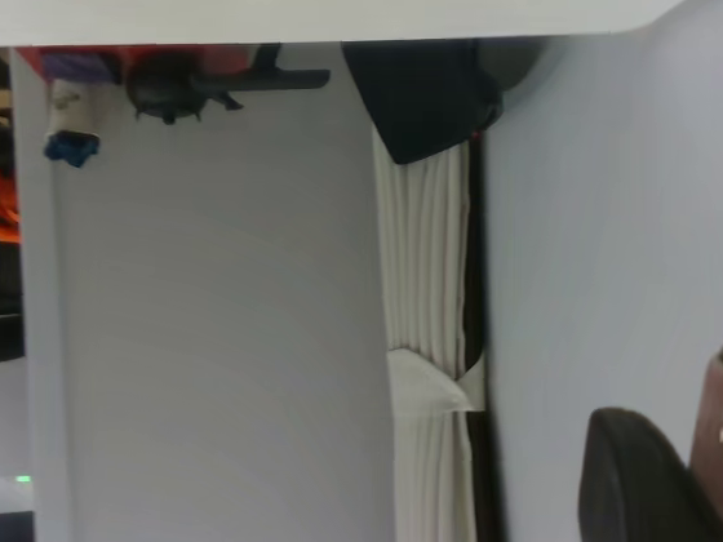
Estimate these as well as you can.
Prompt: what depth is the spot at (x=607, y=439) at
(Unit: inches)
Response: Around 4.4 in.

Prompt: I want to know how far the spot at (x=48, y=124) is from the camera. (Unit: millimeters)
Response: Around 1554 mm.

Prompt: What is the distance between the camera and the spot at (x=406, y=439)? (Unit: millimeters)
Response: Around 1401 mm.

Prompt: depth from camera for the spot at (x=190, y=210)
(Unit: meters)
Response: Around 1.559 m.

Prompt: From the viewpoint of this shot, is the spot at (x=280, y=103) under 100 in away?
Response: Yes.

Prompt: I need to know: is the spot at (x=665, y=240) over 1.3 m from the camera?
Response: No.

